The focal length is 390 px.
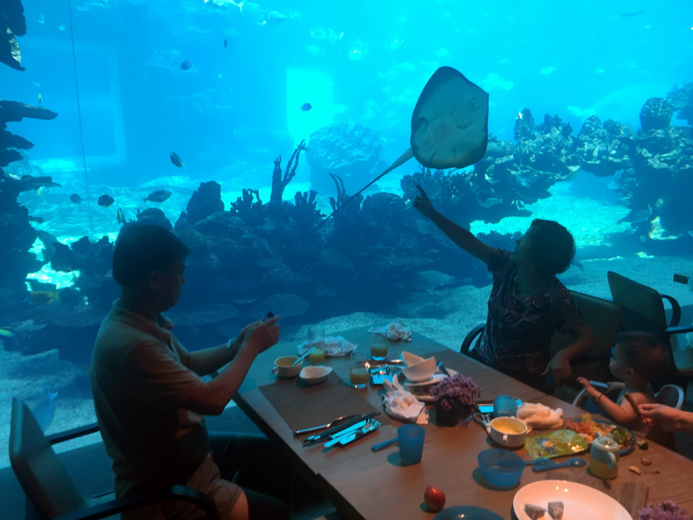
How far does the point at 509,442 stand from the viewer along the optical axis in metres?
1.52

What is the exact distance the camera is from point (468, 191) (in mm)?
10312

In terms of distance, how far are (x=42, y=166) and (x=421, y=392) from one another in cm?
4519

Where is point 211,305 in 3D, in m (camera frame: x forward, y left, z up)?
(7.30, 2.50, -0.83)

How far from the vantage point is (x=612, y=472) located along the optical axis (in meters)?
1.36

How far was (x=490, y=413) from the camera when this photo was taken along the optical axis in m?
1.77

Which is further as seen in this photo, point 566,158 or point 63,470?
point 566,158

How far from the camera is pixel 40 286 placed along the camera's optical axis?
909 cm

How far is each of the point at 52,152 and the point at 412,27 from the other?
47.9m

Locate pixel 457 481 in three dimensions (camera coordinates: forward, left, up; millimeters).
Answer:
(1356, -383, -761)

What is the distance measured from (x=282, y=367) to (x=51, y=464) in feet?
3.42

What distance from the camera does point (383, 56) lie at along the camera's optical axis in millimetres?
49031

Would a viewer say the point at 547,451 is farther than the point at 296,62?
No

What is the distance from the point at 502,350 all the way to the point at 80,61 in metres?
48.3

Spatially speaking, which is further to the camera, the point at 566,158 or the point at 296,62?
the point at 296,62

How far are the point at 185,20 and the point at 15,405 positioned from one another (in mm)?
45706

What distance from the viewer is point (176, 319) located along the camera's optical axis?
6.85 metres

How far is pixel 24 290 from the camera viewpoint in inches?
342

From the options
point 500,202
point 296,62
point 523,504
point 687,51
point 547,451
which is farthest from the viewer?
point 687,51

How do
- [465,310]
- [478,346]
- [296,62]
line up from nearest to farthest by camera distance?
[478,346] < [465,310] < [296,62]

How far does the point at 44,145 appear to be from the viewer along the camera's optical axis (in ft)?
150

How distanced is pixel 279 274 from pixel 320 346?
5419 millimetres

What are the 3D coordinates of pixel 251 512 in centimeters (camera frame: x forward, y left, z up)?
(163, 39, -105)
